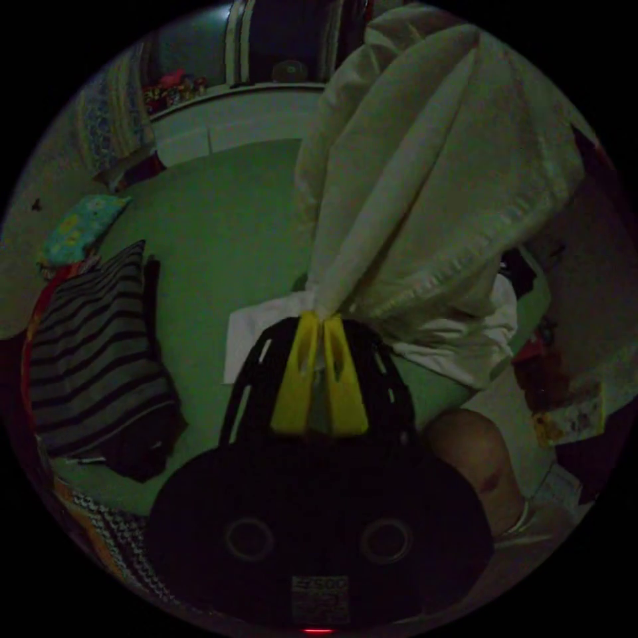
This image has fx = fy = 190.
**Question:** How much greater is the camera distance to pixel column 267, row 211 than to pixel column 226, row 297? Measure in centimetres.
**Answer:** Something like 16.4 centimetres.

**Question:** How much is the distance from pixel column 226, row 297 to pixel column 220, row 316? Measure in centimetres.
**Answer:** Roughly 5.6 centimetres.

**Question:** Estimate depth: pixel column 240, row 287. Measure in centimetres.
**Answer:** 48.5 centimetres.

